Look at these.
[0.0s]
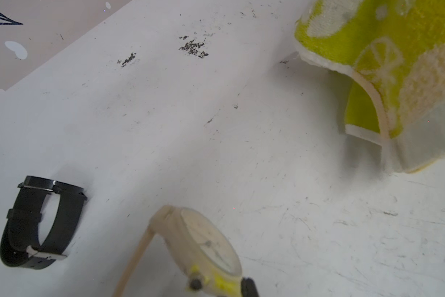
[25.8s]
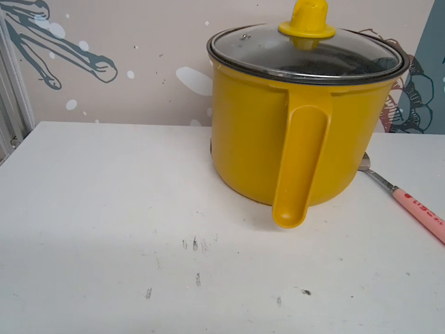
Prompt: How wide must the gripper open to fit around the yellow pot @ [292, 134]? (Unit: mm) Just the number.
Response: 160

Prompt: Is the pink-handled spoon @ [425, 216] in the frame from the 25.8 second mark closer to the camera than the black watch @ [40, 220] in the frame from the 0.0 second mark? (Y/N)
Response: N.

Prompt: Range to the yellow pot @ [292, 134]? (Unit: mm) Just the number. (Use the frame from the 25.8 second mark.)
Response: 220

